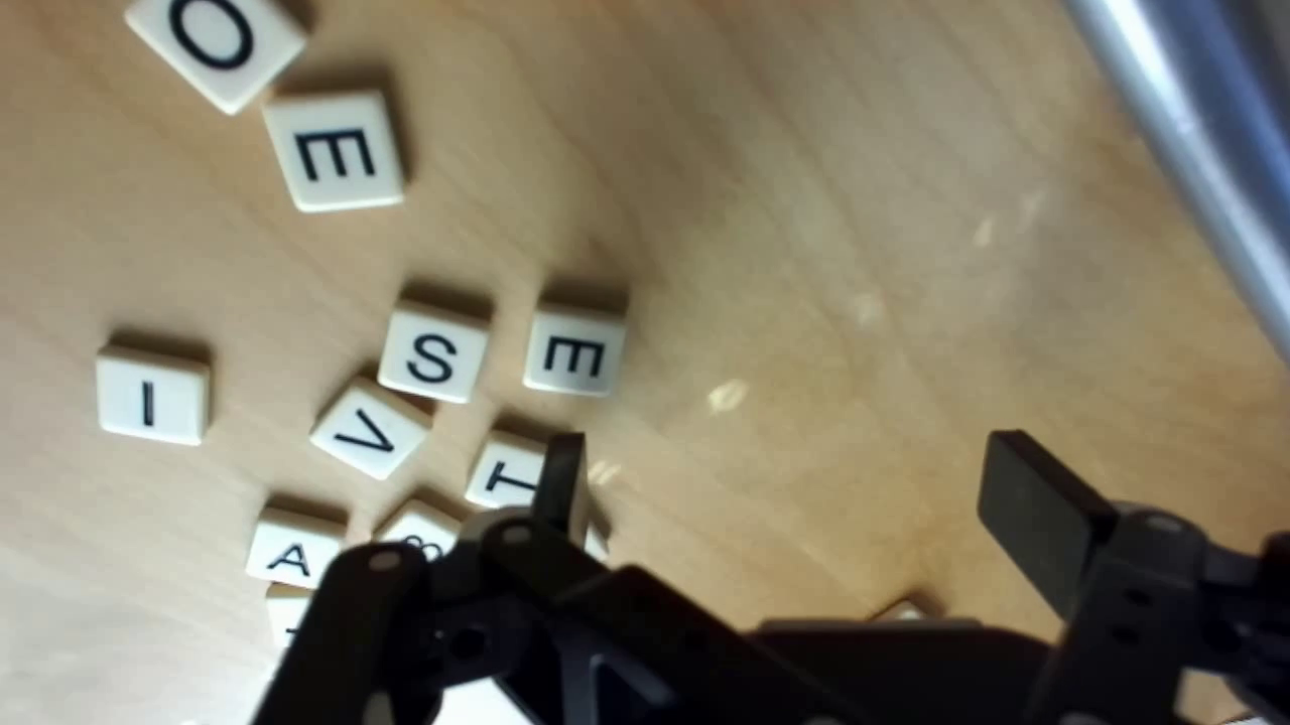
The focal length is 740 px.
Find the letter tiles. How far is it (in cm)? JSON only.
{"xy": [433, 353], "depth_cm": 14.5}
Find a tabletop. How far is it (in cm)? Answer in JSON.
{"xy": [766, 253], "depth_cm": 14.5}
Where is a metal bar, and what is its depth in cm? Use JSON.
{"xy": [1189, 151], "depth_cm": 12.5}
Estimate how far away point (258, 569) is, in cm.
16.9
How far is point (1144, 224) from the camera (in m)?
0.151
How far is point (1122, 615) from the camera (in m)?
0.088
